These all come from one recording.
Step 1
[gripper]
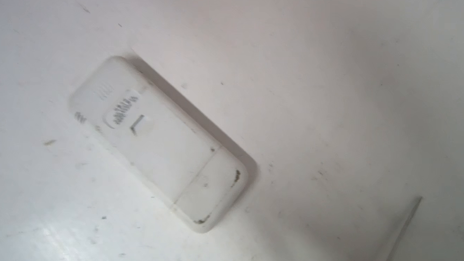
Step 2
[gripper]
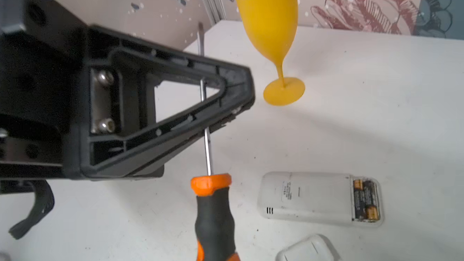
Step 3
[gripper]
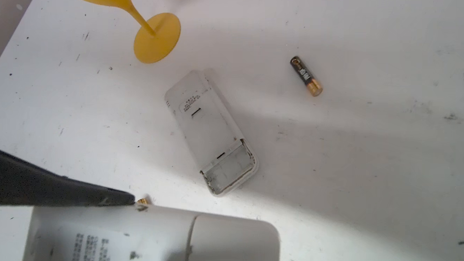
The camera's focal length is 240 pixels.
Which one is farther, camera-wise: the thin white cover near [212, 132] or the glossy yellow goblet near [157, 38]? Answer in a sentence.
Of the thin white cover near [212, 132] and the glossy yellow goblet near [157, 38], the more distant from the viewpoint is the glossy yellow goblet.
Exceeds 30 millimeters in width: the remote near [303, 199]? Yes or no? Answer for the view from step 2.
Yes.
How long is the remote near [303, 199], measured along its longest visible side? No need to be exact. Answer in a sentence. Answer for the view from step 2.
Lengthwise, the remote near [303, 199] comes in at around 133 millimeters.
